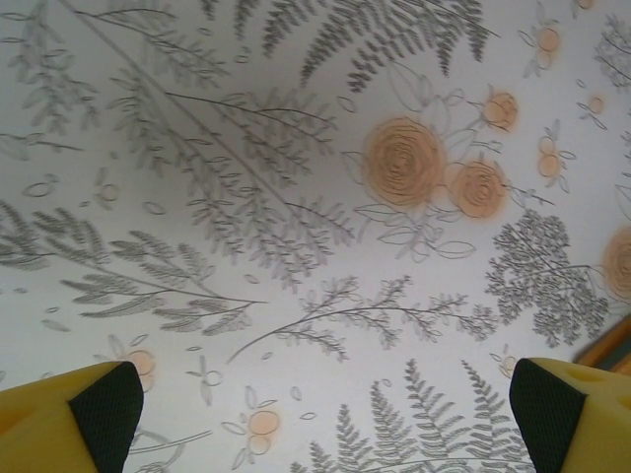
- Does point (185,355) sit beyond the 8 in mark from the camera? Yes or no?
- no
- Ranking point (360,26) and point (69,135) by distance from the camera, which comes out farther? Use a full sentence.
- From the camera's viewpoint, the farther of point (360,26) and point (69,135) is point (360,26).
- What is the depth value of point (543,445), in inches? Round it. Tell me briefly.
- Point (543,445) has a depth from the camera of 3 in.
- how about point (498,59), is it farther than 3 in from the camera
Yes or no?
- yes
- How far does point (446,368) lie from the point of view of this shot, in inches? Round it. Tell me briefly.
- The image puts point (446,368) at a depth of 7 in.
- Depth reading at point (505,249), in inches? Round it. Use a full sentence.
- The estimated depth of point (505,249) from the camera is 7 in.
